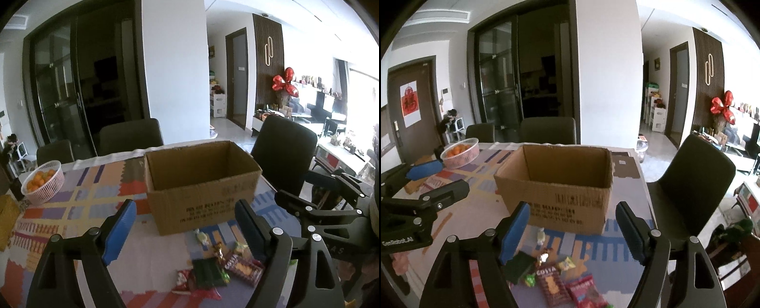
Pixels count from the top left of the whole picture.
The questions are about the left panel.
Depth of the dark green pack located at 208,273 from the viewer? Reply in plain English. The dark green pack located at 208,273 lies at roughly 8.2 inches from the camera.
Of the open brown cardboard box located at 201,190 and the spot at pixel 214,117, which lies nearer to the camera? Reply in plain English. Between the spot at pixel 214,117 and the open brown cardboard box located at 201,190, the nearer to the camera turns out to be the open brown cardboard box located at 201,190.
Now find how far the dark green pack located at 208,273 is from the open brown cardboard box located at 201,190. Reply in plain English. As the crow flies, the open brown cardboard box located at 201,190 to the dark green pack located at 208,273 is 6.4 inches.
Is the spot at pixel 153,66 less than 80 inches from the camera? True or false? true
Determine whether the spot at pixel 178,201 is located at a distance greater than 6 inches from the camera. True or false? true
